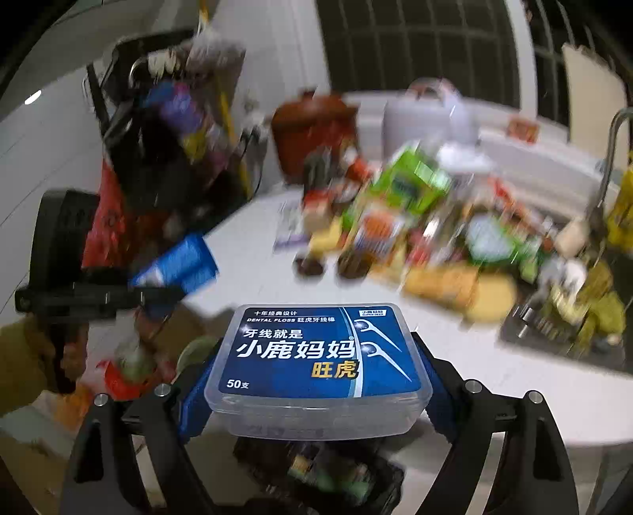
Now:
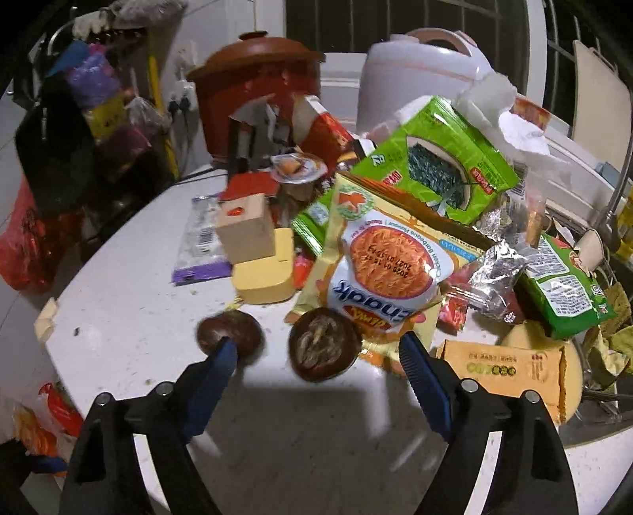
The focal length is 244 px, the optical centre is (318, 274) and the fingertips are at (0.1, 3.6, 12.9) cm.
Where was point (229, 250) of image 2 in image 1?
[308, 228]
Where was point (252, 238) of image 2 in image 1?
[321, 221]
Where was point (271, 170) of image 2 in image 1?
[330, 188]
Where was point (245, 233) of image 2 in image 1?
[318, 219]
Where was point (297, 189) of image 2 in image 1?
[344, 198]
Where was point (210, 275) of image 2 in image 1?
[297, 241]
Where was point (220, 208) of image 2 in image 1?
[303, 207]
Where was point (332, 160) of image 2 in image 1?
[361, 183]
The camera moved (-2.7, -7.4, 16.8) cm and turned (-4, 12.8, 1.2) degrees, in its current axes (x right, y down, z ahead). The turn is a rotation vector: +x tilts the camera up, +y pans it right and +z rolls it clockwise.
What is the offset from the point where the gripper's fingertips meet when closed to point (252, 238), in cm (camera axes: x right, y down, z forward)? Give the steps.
Match in image 1: (321, 221)
Lens distortion: small
Without the rotation = (321, 221) rotated by (4, -12.8, -1.2) degrees = (264, 202)
Disparity in y = 202 − 238 = -36 px
Pixels from centre = 202 − 274 = -72 px
Depth = (focal length × move down − pixels from centre × move ahead) / disparity = (244 × (-7.4) − (-72) × 16.8) / (-36) = (-1805.6 − (-1209.6)) / (-36) = -596 / (-36) = 16.6 cm
Right of the camera ≈ -4.7 cm
Down from the camera ≈ -2.6 cm
From the fingertips = (right, down, depth) − fingertips = (-4.7, -2.6, 16.6) − (0.1, 3.6, 12.9) = (-4.8, -6.2, 3.7) cm
Between the fingers? no
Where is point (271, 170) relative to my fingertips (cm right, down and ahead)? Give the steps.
Match in image 1: (330, 188)
Lens distortion: small
Without the rotation = (330, 188) rotated by (4, -12.8, -1.2) degrees = (273, 167)
Disparity in y = 167 − 170 = -3 px, too small to triangulate
Estimated depth ≈ 19.4 cm
Right of the camera ≈ -4.0 cm
Down from the camera ≈ -9.0 cm
From the fingertips = (right, down, depth) − fingertips = (-4.0, -9.0, 19.4) − (0.1, 3.6, 12.9) = (-4.1, -12.6, 6.5) cm
Between the fingers? no
